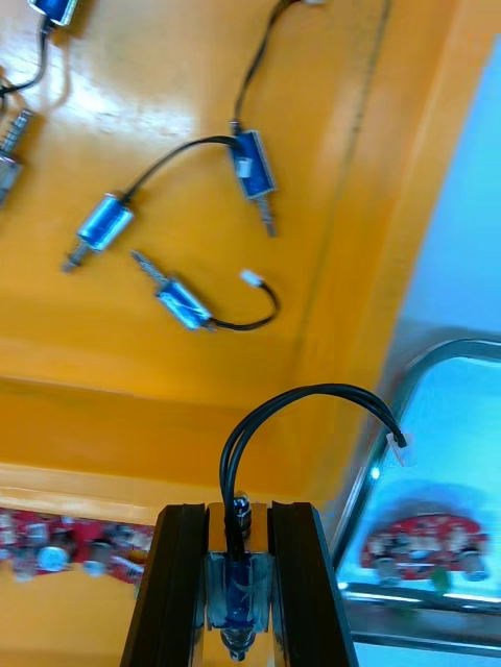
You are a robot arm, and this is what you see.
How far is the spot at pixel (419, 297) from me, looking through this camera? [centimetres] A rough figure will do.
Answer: Estimated at 24 cm.
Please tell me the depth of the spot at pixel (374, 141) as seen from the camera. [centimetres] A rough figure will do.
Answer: Close to 18 cm.
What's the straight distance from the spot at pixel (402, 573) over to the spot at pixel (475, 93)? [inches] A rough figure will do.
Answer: Just about 13 in.
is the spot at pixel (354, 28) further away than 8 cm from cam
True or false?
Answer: true
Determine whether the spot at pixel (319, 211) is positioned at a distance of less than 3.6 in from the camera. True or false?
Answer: false
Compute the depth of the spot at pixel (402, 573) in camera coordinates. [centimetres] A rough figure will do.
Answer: Around 32 cm.
